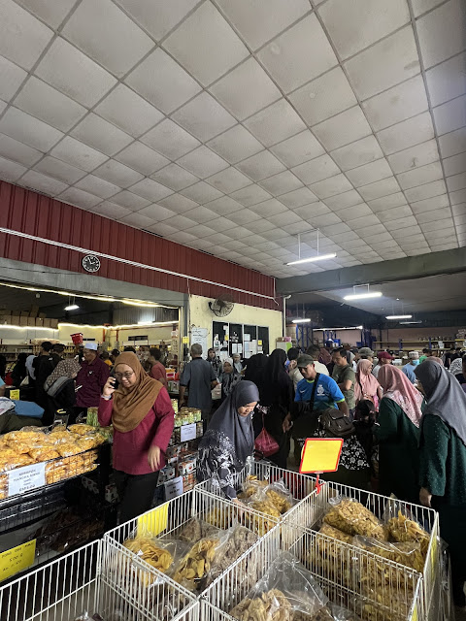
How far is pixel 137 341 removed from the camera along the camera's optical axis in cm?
1003

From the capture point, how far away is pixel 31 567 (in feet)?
6.42

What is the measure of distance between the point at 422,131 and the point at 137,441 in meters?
3.91

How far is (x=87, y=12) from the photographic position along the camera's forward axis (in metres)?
2.17

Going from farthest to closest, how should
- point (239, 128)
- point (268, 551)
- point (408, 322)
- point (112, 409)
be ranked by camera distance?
point (408, 322) > point (239, 128) > point (112, 409) > point (268, 551)

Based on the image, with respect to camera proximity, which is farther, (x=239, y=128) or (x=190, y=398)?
(x=190, y=398)

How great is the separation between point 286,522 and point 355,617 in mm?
382

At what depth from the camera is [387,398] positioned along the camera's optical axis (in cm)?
270

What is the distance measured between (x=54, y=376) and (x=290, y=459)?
344cm

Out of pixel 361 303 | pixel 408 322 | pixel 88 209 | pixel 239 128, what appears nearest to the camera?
pixel 239 128

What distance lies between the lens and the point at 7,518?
1.90m

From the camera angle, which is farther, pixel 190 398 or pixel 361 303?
pixel 361 303

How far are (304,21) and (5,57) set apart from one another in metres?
2.21

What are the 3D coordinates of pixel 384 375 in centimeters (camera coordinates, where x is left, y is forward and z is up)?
(-137, 296, -58)

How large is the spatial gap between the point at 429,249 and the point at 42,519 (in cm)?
779

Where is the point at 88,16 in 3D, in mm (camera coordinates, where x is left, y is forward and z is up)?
(963, 2195, 1962)

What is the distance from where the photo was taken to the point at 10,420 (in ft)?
9.43

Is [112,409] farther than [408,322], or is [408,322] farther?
[408,322]

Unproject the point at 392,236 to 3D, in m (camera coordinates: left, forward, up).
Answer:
(-3.03, 6.23, 1.41)

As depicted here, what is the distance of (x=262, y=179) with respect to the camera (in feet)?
14.0

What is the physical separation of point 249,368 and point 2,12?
396 centimetres

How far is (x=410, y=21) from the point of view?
2.22 meters

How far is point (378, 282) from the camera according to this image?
8.24 meters
